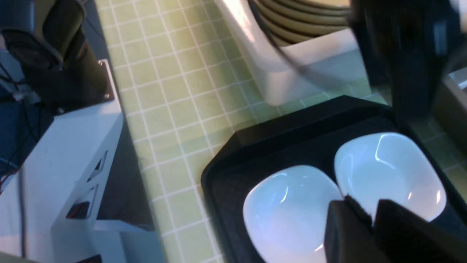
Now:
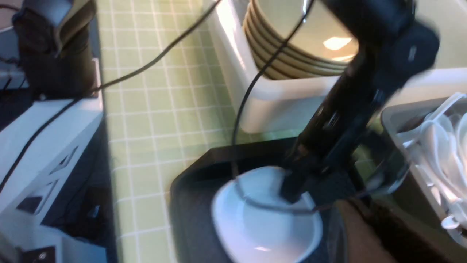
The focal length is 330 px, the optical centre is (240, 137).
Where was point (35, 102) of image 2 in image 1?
[55, 117]
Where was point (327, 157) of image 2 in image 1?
moved
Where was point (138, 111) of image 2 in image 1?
[156, 105]
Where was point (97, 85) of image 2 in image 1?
[112, 86]
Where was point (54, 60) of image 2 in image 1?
[60, 73]
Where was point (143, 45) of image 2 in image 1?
[148, 33]
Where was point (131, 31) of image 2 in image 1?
[135, 21]
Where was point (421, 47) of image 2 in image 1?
moved
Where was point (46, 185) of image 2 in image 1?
[89, 190]
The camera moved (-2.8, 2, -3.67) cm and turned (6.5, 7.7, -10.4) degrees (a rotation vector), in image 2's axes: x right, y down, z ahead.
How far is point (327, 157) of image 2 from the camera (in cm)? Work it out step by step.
Match in image 1: it moved, so can't triangulate
Estimated depth ≈ 37.3 cm
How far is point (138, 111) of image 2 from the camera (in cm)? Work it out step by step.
Match in image 1: (156, 105)
Lens distortion: small
Without the rotation = (156, 105) rotated by (-6.5, -7.7, 10.4) degrees = (112, 123)
Disparity in x = 112 − 138 = -26 px
Pixels from centre = 112 − 240 = -128 px
Depth = (focal length × move right − pixels from centre × move ahead) / disparity = (330 × (-2.8) − (-128) × (-3.67)) / (-26) = (-924 − 469.76) / (-26) = -1393.76 / (-26) = 53.6 cm
